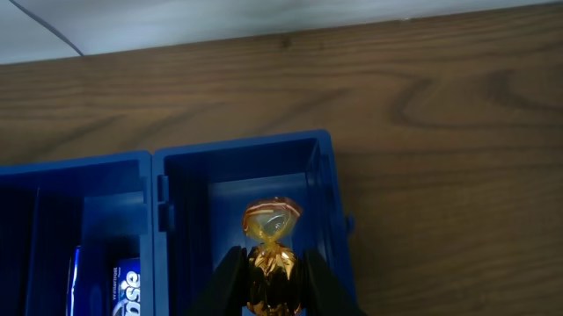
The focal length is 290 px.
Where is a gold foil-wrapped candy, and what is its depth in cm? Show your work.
Position in the image: (273, 214)
Endpoints: (249, 256), (296, 256)
Span in pixels = 296 - 249 = 47 px
Actual span ≈ 1.4 cm
Depth = focal length × actual span / span in pixels = 290 × 1.4 / 47 = 8.6 cm
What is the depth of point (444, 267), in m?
0.221
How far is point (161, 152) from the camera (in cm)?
16.1
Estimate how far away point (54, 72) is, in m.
0.264
